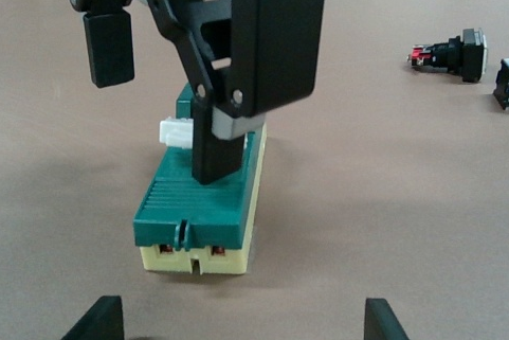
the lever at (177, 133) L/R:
left
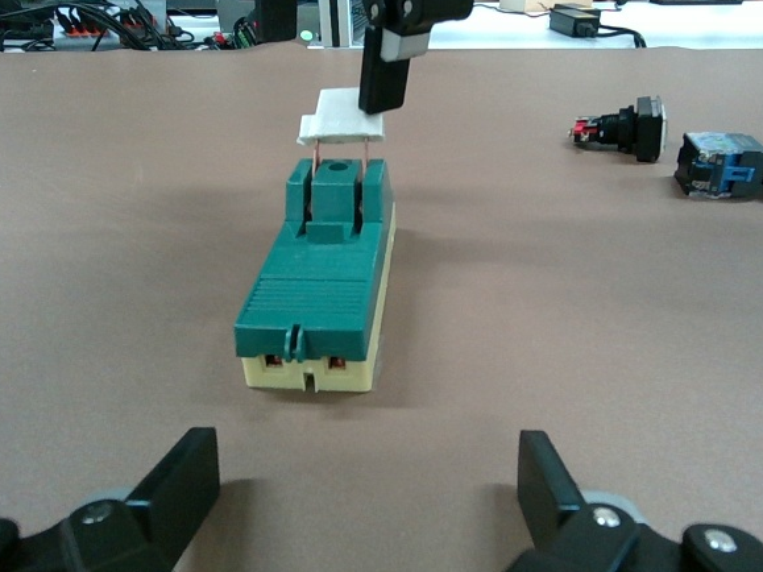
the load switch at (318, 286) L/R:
left
